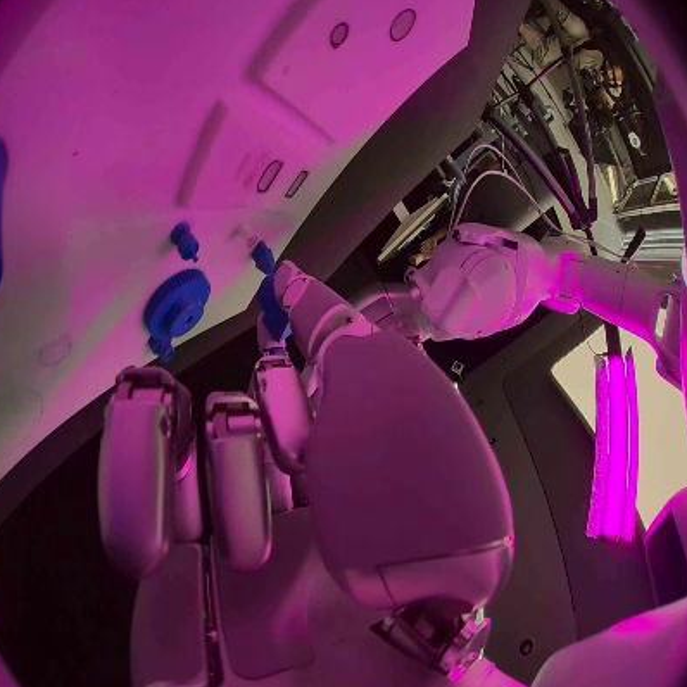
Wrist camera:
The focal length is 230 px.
how far away is the point at (230, 278) from the point at (159, 344)
In m, please. Round it. 0.1
Estimate, in the real 3D scene, the distance from the point at (444, 192) to the point at (202, 140). In m, please. Round it. 1.7
The point at (513, 377) and the point at (516, 422): distance, in m? Round it. 0.6
Is the point at (202, 140) nearer the camera than the point at (159, 344), or is it the reverse? point at (202, 140)
At what distance from the camera does the point at (510, 473) appear, in m? Round it. 1.4
Which object has the greater depth, the point at (444, 192) or the point at (513, 377)? point at (513, 377)
